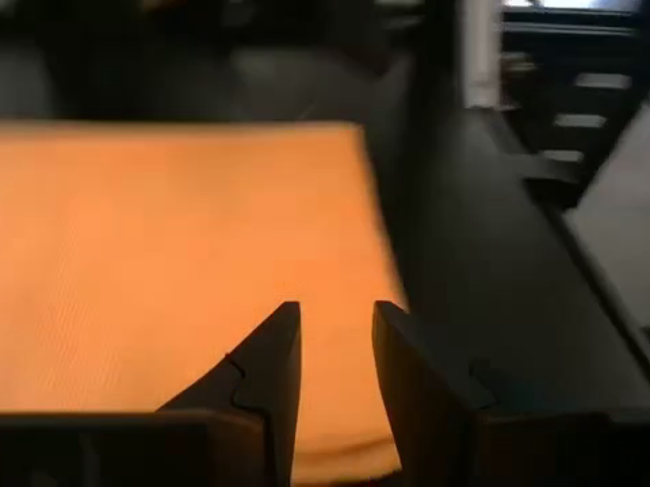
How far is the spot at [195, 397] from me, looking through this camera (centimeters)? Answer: Close to 6.0 centimeters.
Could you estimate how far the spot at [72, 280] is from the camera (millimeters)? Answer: About 190 millimeters.
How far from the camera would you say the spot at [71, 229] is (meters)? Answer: 0.212 meters.
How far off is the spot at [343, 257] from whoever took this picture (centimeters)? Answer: 21.4 centimeters.
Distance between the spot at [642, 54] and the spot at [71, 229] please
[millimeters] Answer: Estimated: 500 millimeters.
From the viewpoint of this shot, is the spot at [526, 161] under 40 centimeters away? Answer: Yes.
